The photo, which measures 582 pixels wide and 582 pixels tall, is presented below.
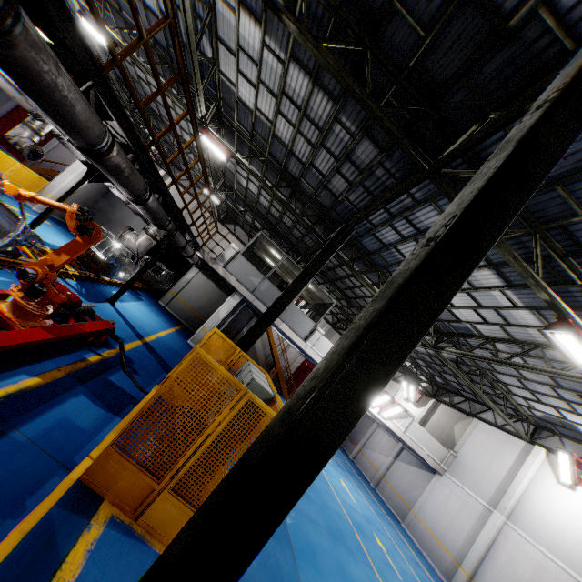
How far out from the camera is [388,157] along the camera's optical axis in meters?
8.50

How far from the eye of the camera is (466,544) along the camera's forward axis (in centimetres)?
1438

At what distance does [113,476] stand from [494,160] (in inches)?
235

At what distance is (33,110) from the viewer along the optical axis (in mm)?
7992

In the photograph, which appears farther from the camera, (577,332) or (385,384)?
(577,332)

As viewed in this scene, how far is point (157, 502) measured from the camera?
159 inches

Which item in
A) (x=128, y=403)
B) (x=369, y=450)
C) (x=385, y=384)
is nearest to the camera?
(x=385, y=384)

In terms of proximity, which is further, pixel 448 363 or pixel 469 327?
pixel 448 363

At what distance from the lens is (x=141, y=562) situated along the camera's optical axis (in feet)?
11.6

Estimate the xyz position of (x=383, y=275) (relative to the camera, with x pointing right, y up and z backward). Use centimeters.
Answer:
(458, 74, -1444)

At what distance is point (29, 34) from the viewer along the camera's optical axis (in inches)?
102

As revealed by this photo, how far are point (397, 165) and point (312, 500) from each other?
11.0 metres

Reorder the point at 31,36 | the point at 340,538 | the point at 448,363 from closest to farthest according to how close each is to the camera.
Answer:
1. the point at 31,36
2. the point at 340,538
3. the point at 448,363

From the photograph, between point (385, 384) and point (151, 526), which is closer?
point (385, 384)

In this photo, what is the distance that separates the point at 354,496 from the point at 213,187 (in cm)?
1994

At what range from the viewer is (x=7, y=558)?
263 cm

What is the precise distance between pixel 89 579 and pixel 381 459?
24068 millimetres

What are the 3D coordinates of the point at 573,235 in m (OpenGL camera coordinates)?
(6.31, 1.25, -6.50)

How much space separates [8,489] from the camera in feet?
10.2

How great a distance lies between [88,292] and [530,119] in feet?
40.1

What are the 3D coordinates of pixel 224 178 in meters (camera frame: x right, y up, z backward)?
(-4.57, 7.67, -19.88)

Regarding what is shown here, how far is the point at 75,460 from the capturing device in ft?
13.3

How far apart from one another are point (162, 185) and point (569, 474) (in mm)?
19761
